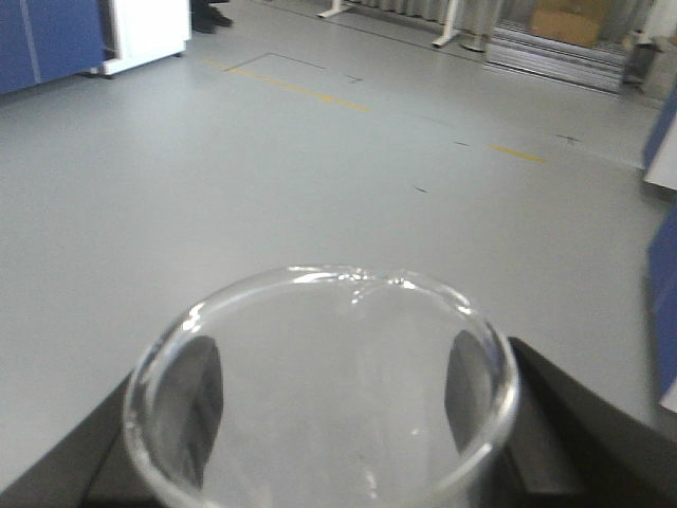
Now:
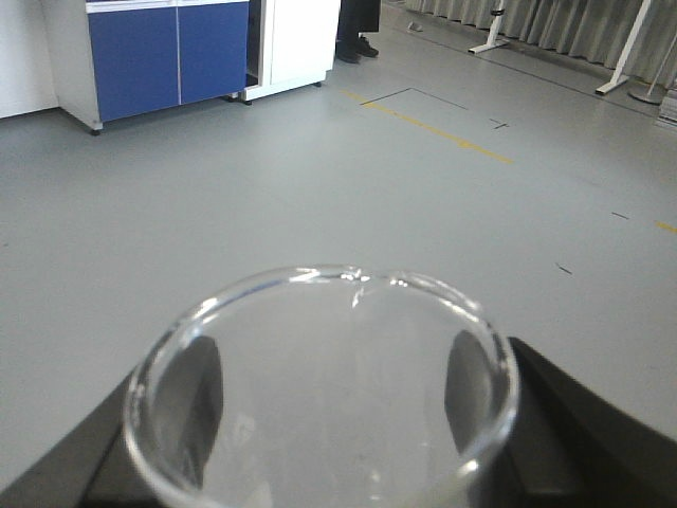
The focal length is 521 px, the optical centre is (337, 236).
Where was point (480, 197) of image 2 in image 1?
[346, 141]
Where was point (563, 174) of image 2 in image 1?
[412, 115]
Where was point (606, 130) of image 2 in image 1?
[444, 77]
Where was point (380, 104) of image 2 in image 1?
[243, 69]
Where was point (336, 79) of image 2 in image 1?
[196, 49]
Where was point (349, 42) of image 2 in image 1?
[202, 13]
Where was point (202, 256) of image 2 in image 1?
[94, 219]
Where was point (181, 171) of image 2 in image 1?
[53, 148]
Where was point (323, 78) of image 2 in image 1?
[182, 49]
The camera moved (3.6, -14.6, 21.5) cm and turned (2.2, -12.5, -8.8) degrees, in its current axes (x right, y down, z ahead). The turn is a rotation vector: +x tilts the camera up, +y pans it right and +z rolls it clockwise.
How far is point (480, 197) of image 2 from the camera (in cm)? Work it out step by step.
In image 1: (346, 141)
Lens distortion: small
Corrected for the turn = (346, 141) rotated by (-2.2, 12.5, 8.8) degrees = (475, 170)
Parallax in y = 170 − 197 = -27 px
Pixels from centre = 170 − 236 = -66 px
Depth = (focal length × move down − pixels from centre × move ahead) / parallax = (521 × (-14.6) − (-66) × 21.5) / (-27) = (-7606.6 − (-1419)) / (-27) = -6187.6 / (-27) = 229.2 cm
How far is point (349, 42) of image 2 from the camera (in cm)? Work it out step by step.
In image 1: (202, 13)
Lens distortion: small
Corrected for the turn = (202, 13) rotated by (-2.2, 12.5, 8.8) degrees = (352, 33)
Parallax in y = 33 − 42 = -9 px, too small to triangulate
Depth by eye ≈ 358.8 cm
